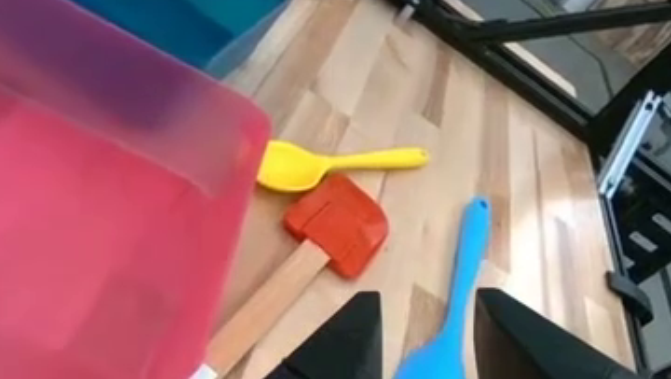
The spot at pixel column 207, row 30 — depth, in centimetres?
Around 50.6 cm.

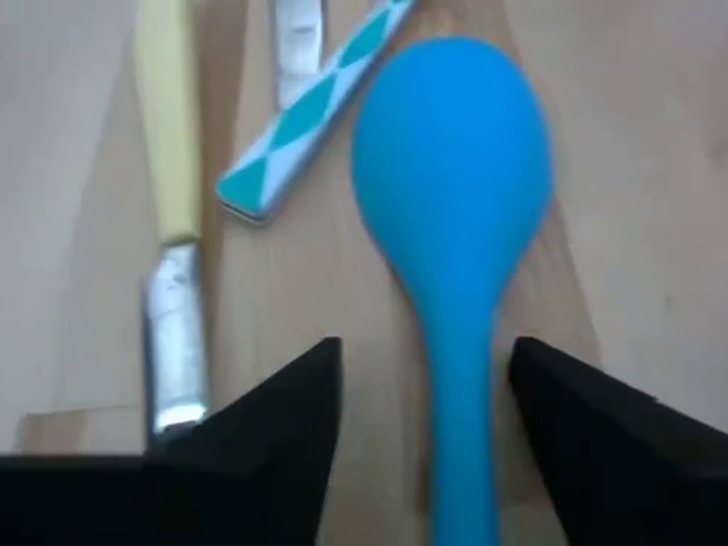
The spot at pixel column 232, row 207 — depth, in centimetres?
Around 12.0 cm.

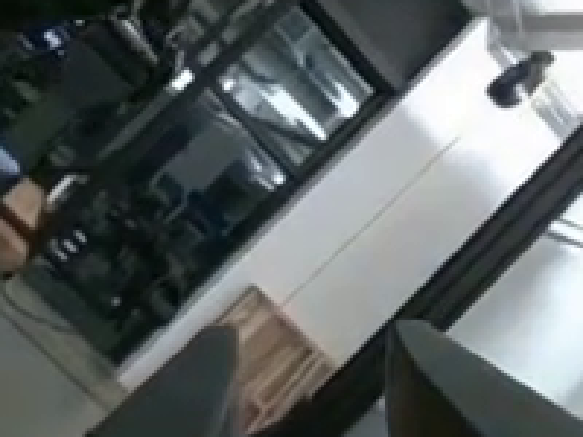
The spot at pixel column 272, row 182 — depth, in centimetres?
Around 506.5 cm.

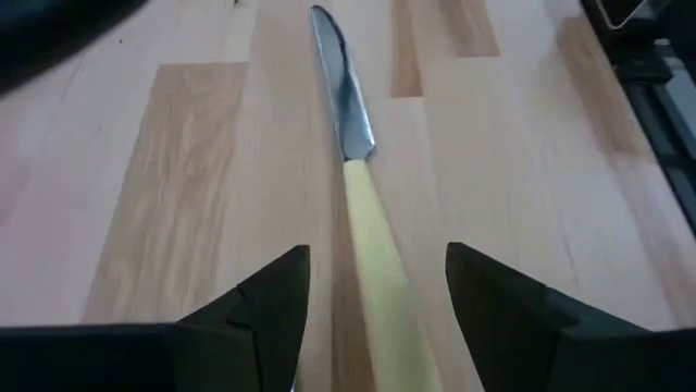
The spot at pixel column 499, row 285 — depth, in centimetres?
Around 7.6 cm.

